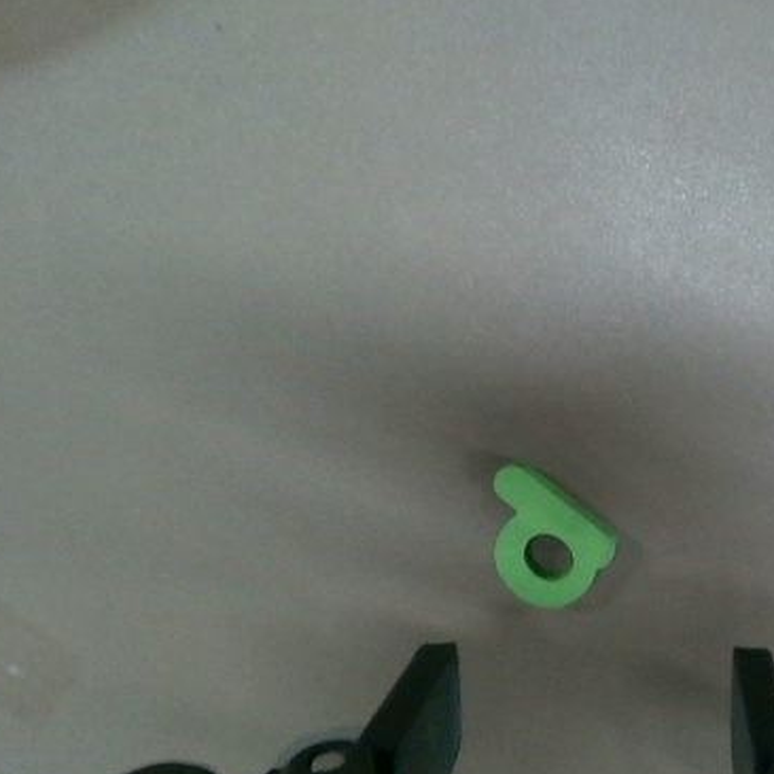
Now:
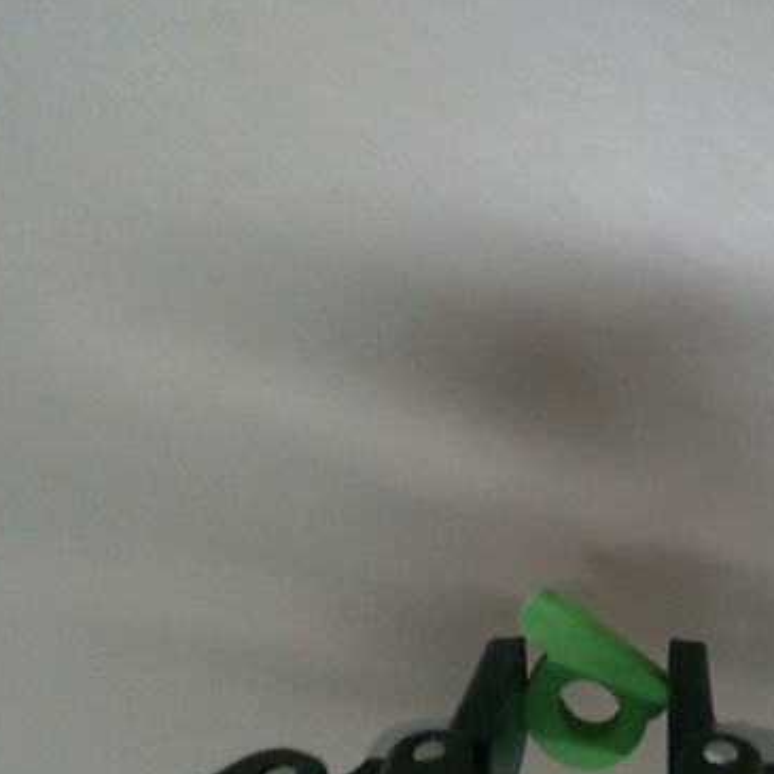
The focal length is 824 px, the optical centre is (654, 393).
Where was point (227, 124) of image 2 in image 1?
[490, 148]
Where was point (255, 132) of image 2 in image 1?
[517, 158]
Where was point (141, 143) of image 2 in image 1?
[399, 161]
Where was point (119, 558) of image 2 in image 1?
[320, 587]
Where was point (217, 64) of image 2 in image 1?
[487, 88]
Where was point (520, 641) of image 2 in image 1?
on the gripper
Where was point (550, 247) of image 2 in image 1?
out of view
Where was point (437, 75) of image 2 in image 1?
[710, 114]
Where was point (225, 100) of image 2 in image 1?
[491, 125]
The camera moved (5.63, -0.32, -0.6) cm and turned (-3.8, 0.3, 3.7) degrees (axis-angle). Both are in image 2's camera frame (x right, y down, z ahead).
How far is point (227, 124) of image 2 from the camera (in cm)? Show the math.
Match in image 1: (490, 148)
Lens distortion: small
Without the rotation = (490, 148) rotated by (3.8, -0.3, -3.7) degrees = (464, 99)
Parallax in x = 464 - 227 = 237 px
Pixels from centre = 464 - 654 = -190 px
Depth = (focal length * move right - pixels from centre * move ahead) / parallax = (824 * 5.63 - (-190) * (-0.6)) / 237 = (4639.12 - 114) / 237 = 4525.12 / 237 = 19.1 cm
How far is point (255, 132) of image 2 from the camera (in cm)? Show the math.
Match in image 1: (517, 158)
Lens distortion: small
Without the rotation = (517, 158) rotated by (3.8, -0.3, -3.7) degrees = (493, 107)
Parallax in x = 493 - 255 = 238 px
Pixels from centre = 493 - 654 = -161 px
Depth = (focal length * move right - pixels from centre * move ahead) / parallax = (824 * 5.63 - (-161) * (-0.6)) / 238 = (4639.12 - 96.6) / 238 = 4542.52 / 238 = 19.1 cm
